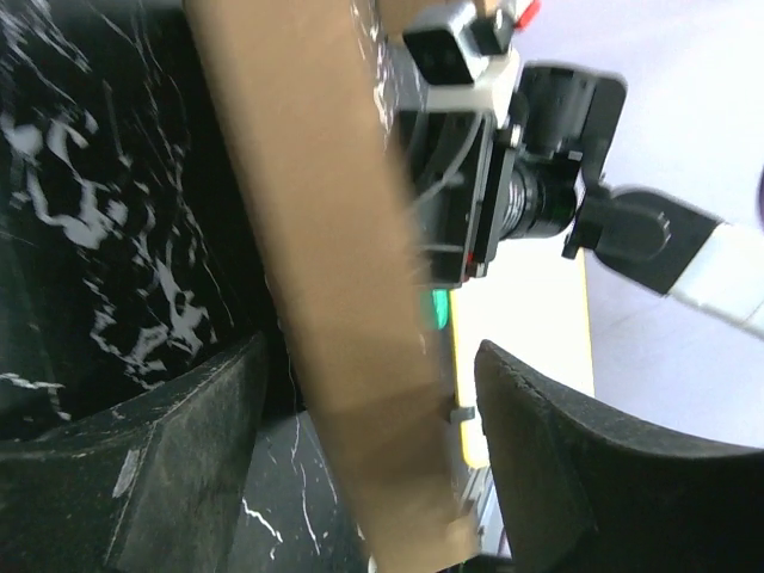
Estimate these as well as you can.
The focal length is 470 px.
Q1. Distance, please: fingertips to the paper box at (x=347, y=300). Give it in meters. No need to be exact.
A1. 0.02 meters

